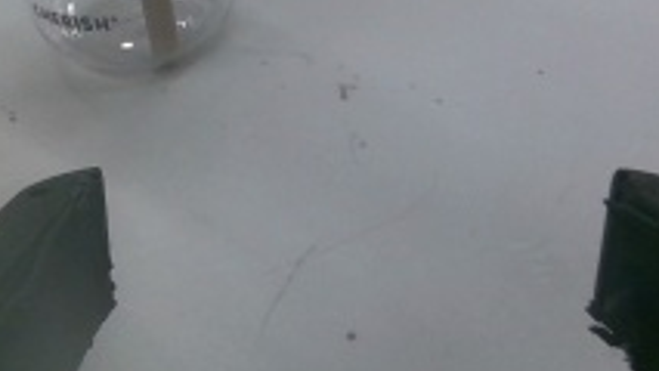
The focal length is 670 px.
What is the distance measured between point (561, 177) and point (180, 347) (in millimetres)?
111

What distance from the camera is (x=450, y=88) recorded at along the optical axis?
215mm

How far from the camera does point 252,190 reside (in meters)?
0.187

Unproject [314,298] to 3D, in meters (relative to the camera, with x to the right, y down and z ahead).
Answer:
(-0.004, 0.027, 0.163)

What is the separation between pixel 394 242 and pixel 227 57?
3.75 inches

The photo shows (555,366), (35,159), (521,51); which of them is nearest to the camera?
(555,366)

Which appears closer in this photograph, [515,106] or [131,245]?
[131,245]

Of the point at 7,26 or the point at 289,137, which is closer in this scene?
the point at 289,137

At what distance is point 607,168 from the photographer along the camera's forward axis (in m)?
0.190

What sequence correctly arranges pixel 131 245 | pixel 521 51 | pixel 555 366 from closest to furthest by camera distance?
pixel 555 366 → pixel 131 245 → pixel 521 51

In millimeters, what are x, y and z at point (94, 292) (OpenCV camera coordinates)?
(-32, 14, 90)

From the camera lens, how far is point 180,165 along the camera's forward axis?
19.4 centimetres

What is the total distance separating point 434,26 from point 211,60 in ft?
0.260

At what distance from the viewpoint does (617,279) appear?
93 mm

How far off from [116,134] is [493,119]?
11.5cm

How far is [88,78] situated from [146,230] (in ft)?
0.241

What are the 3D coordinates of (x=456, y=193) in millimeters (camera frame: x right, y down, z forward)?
(34, 2, 185)

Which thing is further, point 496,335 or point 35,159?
point 35,159

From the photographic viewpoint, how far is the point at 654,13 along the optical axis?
23.9 cm

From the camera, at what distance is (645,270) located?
0.288 ft

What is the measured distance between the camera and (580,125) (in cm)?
20.2

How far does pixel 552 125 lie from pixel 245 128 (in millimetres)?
91

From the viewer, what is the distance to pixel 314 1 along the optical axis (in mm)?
251
